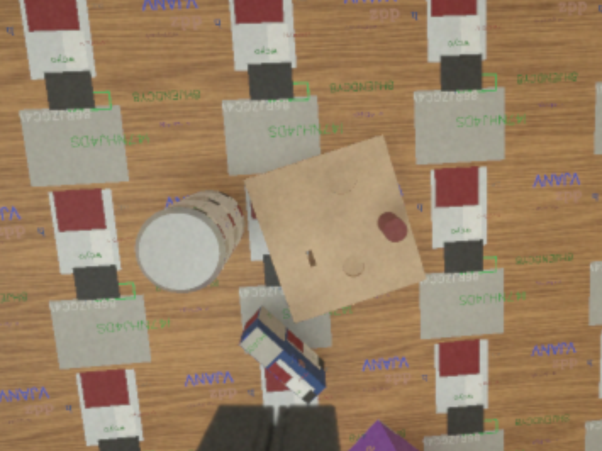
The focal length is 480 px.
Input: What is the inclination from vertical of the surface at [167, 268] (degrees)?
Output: 90°
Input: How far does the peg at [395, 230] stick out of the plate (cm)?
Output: 4.1 centimetres
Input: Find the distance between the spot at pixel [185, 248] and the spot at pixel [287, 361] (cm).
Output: 15.8 centimetres
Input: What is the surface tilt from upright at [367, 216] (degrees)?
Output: 90°
